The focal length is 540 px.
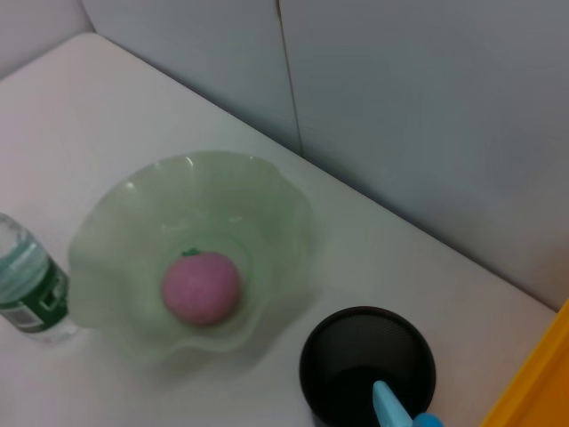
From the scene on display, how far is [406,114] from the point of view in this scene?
0.441m

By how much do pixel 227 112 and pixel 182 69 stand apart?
0.300 feet

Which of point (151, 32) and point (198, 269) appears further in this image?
point (151, 32)

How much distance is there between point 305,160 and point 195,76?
197 millimetres

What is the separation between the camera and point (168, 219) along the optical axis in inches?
21.33

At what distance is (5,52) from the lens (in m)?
0.749

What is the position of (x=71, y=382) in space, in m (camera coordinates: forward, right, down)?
(0.463, -0.186, 0.142)

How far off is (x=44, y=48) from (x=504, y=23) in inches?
26.62

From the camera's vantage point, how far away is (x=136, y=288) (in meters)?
0.503

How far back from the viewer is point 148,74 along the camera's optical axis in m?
0.720

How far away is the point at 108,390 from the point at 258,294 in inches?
5.79

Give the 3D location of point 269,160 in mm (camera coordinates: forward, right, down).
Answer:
(594, -23, -60)

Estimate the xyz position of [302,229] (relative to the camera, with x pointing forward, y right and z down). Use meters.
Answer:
(0.476, 0.011, 0.013)

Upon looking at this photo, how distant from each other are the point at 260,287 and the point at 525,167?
0.243 meters

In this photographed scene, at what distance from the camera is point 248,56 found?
55.7cm

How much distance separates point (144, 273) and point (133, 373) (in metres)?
0.096

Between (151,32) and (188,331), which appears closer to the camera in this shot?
(188,331)

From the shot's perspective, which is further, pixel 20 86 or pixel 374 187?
pixel 20 86

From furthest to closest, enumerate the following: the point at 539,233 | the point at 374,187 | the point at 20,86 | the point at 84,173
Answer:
the point at 20,86 > the point at 84,173 > the point at 374,187 > the point at 539,233

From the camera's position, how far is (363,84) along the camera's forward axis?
1.501ft

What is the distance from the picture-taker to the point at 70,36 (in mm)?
796

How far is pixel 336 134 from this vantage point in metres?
0.535

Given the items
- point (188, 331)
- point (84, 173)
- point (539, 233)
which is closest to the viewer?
point (539, 233)
